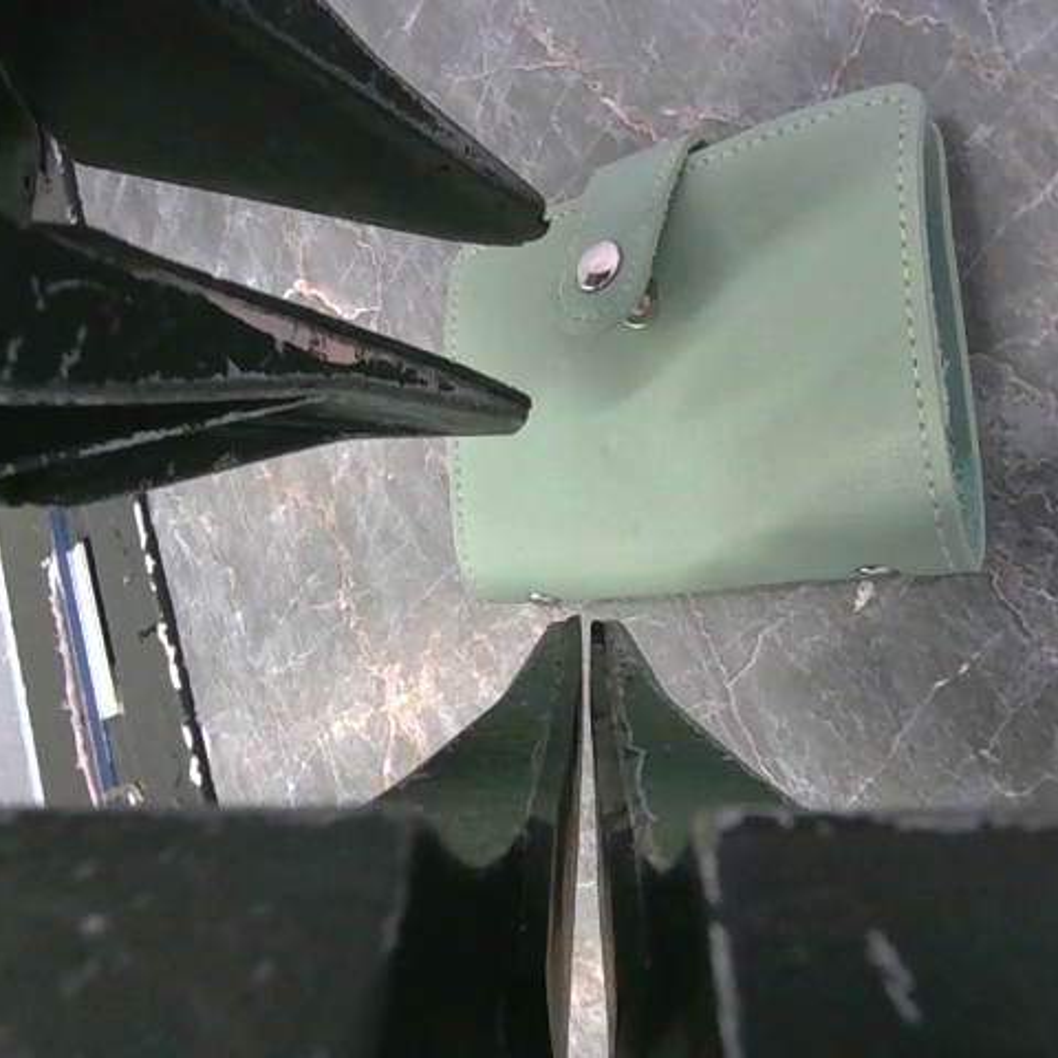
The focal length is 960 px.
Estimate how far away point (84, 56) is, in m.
0.117
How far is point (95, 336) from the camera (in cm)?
9.6
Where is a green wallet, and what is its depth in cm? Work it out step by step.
Position in the image: (719, 325)
Edge pixels: (689, 137), (723, 588)
Size in pixels = sqrt((723 - 689)^2 + (588 - 137)^2) = 452 px
Actual size ≈ 8.1 cm
Distance from the camera = focal length * actual size / size in pixels = 960 * 8.1 / 452 = 17.2 cm
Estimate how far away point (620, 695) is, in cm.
10.8
